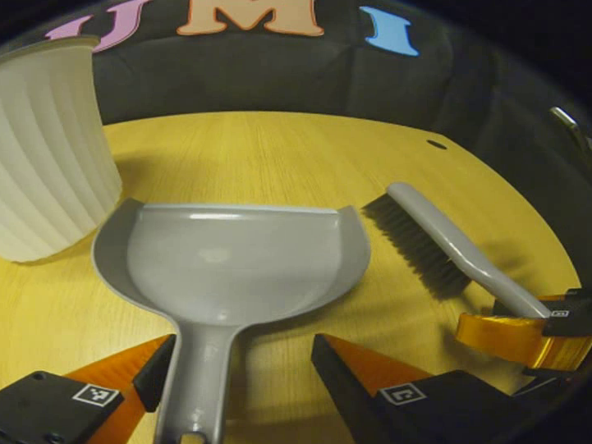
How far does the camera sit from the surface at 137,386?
64 mm.
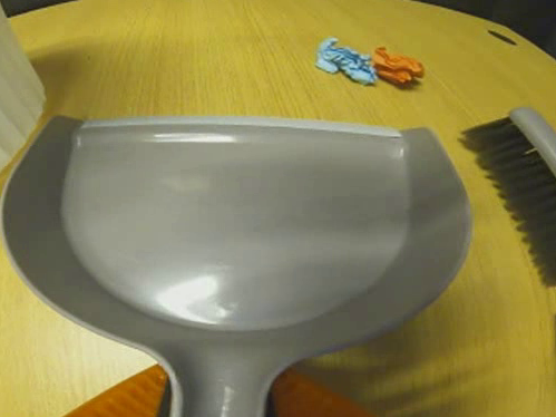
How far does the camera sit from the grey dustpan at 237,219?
185 mm.
